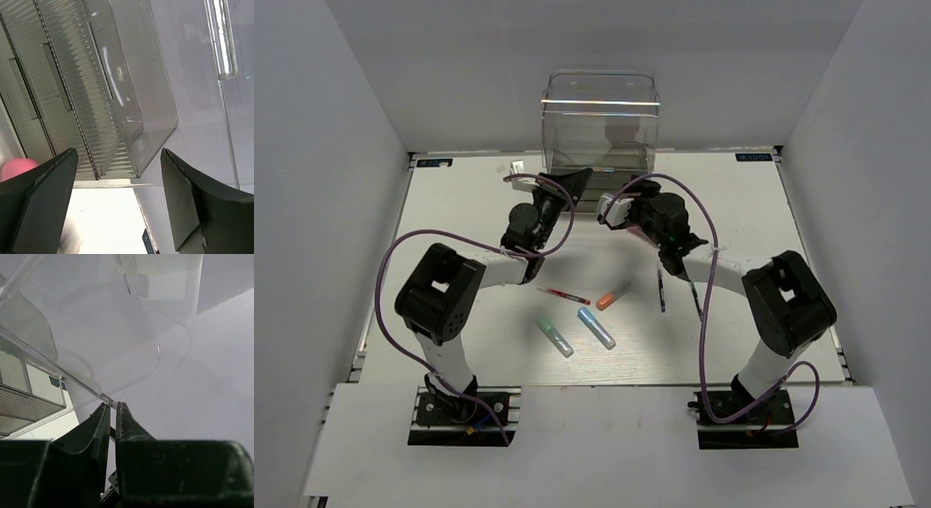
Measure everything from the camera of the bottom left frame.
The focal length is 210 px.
Operator: How much distance lies between the surface at column 214, row 319 and the surface at column 190, row 428, point to point?
[a] 82 cm [b] 41 cm
Robot: b
Operator: Is it the case that the surface at column 250, row 335 lies farther from the camera than the surface at column 120, row 407?
[a] No [b] Yes
Robot: b
Operator: Kindly provide the distance between the surface at column 155, row 401 and the surface at column 137, row 416.
[a] 14 cm [b] 8 cm [c] 5 cm
Robot: b
Operator: depth from camera for the surface at column 155, row 401
[a] 38 cm [b] 20 cm [c] 75 cm
Robot: c
Operator: How much distance separates the camera from the surface at column 214, row 319?
[a] 156 cm [b] 78 cm
Robot: b
